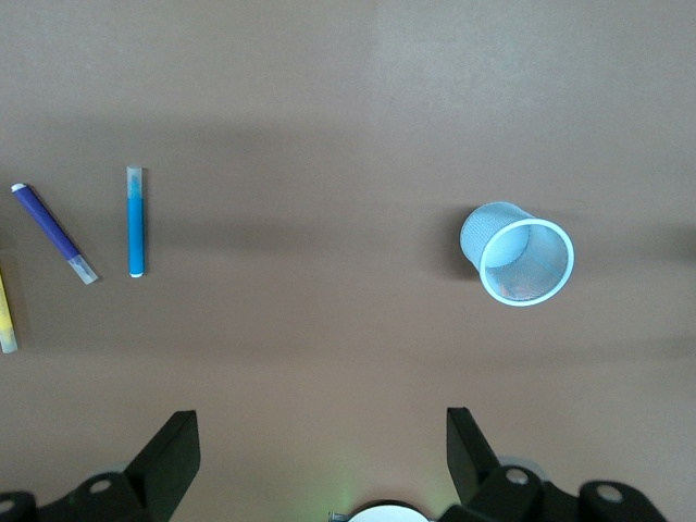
At which pixel can you see the blue cup, and how far away, in metres? Not visible? Then just say not visible.
column 518, row 253, 0.495 metres
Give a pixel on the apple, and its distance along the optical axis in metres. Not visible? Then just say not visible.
not visible
